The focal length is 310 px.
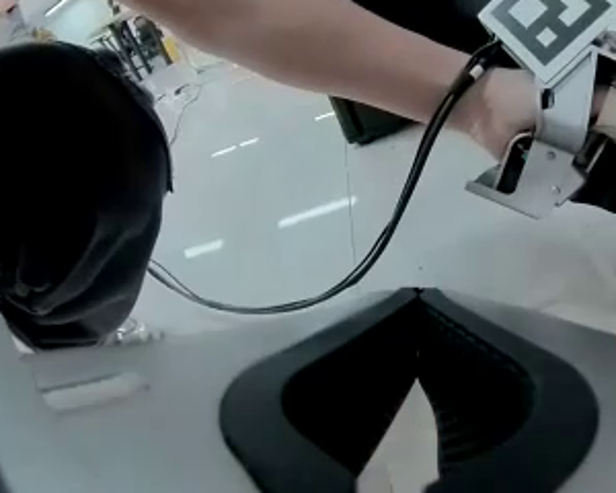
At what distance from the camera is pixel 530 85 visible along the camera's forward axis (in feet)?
0.453

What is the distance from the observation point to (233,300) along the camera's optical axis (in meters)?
0.473

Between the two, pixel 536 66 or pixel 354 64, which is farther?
pixel 354 64

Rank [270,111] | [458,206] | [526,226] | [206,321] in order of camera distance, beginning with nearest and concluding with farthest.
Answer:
[526,226]
[458,206]
[206,321]
[270,111]

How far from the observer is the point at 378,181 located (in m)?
0.471

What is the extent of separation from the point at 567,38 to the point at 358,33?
13.5cm

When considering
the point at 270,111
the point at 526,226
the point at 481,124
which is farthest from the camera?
the point at 270,111

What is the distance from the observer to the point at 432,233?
0.370 m

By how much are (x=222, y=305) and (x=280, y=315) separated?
0.103 meters

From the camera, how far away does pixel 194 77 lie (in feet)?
5.854

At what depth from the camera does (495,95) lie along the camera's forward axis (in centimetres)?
15.6

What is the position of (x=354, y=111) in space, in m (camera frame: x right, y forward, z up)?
(0.069, 0.490, 0.223)

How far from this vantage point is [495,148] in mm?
177

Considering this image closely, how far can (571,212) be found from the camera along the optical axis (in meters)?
0.274

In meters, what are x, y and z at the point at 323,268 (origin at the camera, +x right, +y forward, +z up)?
(0.020, 0.428, -0.028)

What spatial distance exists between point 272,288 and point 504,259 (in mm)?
298

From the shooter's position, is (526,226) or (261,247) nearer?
(526,226)

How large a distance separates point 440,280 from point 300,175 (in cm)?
34.2

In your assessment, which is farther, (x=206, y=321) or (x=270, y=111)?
(x=270, y=111)

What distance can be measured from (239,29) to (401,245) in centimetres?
29.7

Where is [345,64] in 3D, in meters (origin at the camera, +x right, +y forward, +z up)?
(0.019, 0.187, 0.121)

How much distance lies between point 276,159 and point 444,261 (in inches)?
17.41

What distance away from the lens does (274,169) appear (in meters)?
0.637
